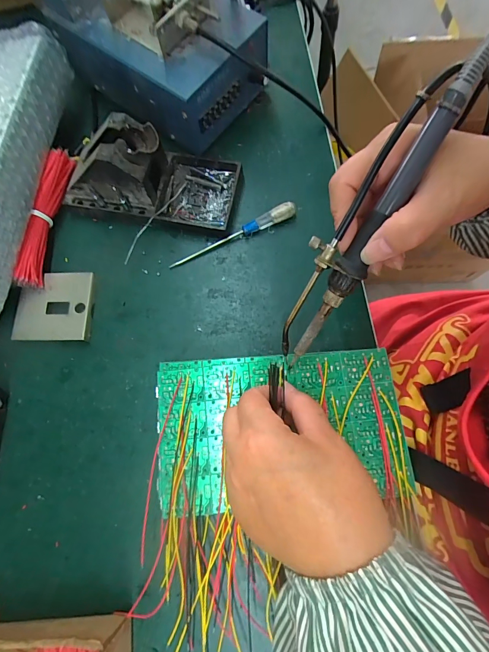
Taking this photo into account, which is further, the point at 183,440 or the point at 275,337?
the point at 275,337

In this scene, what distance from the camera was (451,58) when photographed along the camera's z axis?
87.4 cm

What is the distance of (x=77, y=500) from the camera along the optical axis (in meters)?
0.270

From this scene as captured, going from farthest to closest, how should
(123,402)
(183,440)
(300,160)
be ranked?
(300,160), (123,402), (183,440)

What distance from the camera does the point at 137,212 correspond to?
0.323m

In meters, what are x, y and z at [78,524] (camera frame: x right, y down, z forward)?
(-0.129, 0.154, 0.265)

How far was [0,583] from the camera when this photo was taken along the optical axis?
256 mm

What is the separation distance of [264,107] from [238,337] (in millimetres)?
257

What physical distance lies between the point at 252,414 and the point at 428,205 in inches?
5.89

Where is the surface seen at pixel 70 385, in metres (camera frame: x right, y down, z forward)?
(-0.149, 0.051, 0.292)

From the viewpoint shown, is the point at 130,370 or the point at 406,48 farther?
the point at 406,48

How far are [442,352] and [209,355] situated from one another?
0.227 meters

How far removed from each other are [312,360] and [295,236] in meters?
0.128

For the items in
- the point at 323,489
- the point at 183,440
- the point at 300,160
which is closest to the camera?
the point at 323,489

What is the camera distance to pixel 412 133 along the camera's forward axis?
0.607ft

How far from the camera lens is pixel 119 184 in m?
0.295

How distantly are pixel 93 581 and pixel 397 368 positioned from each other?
327mm

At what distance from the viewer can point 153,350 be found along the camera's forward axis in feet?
0.978

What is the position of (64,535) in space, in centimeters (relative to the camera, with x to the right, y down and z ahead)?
(-13.9, 16.2, 26.4)

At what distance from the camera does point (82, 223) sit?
1.096ft

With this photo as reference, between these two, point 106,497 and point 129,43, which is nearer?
point 106,497

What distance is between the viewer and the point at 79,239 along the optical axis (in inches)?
13.01

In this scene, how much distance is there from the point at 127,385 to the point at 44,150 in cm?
22.7
